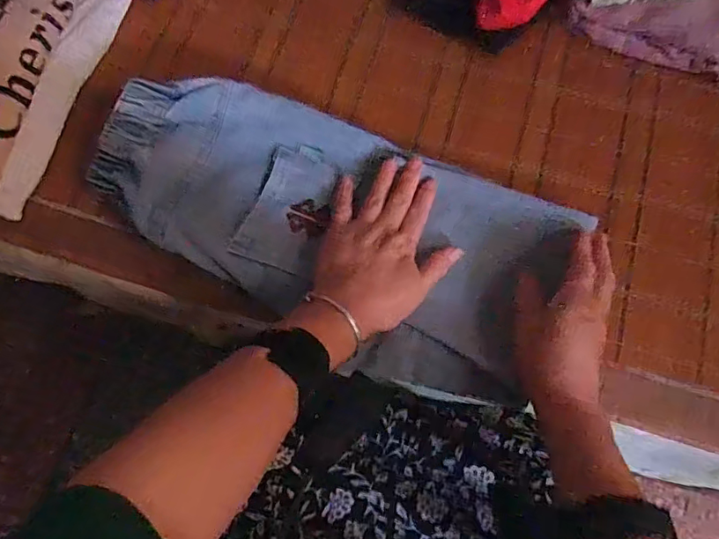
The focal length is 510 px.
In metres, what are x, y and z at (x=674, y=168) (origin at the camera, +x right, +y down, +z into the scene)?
(0.322, -0.103, 0.538)

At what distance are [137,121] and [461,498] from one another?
0.434 m

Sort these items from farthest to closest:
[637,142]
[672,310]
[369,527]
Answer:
1. [637,142]
2. [672,310]
3. [369,527]

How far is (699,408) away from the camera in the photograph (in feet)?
1.544

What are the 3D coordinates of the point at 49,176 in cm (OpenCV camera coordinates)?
(-30.9, -9.3, 49.7)

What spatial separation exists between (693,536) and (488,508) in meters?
0.594

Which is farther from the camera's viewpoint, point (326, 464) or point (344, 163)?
point (344, 163)

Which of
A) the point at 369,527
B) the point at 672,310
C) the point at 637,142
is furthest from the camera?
the point at 637,142

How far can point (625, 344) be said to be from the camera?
1.605ft

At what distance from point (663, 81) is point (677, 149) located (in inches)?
3.13

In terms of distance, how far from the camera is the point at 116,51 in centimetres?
54.8

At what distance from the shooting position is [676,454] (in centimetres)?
49.6

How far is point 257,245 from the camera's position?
46.8cm

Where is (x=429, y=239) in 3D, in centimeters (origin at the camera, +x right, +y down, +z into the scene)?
(6.5, -2.8, 48.4)

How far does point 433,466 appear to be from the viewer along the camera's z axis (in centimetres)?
44.7

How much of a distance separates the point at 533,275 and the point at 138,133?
376 mm

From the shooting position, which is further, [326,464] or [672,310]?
[672,310]

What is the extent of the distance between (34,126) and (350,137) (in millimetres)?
311

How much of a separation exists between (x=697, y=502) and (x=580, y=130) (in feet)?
2.071

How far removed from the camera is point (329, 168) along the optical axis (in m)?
0.498

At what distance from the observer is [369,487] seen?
17.35 inches

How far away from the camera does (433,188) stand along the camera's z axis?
0.493m
